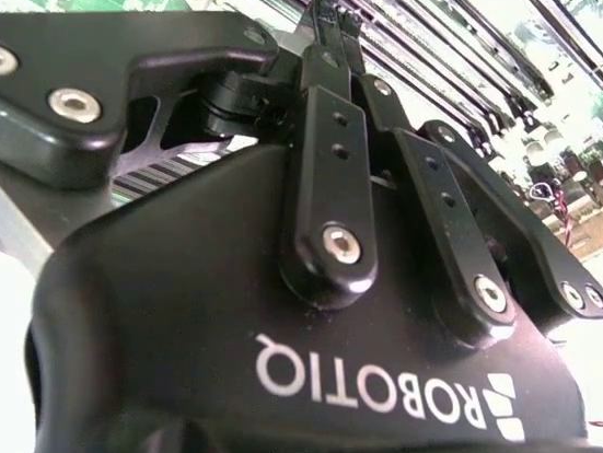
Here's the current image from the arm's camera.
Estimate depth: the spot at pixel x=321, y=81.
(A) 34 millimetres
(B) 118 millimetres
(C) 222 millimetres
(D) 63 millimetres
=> B
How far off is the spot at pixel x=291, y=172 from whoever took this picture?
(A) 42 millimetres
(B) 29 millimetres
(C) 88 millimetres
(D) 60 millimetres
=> C
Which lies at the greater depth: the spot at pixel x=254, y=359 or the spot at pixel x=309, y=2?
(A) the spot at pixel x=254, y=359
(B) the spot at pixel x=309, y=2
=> B
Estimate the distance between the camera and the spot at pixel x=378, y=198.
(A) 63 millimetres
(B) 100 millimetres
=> B
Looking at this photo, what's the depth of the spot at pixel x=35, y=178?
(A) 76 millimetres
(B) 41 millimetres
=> A
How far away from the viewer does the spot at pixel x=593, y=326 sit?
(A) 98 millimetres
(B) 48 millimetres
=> A
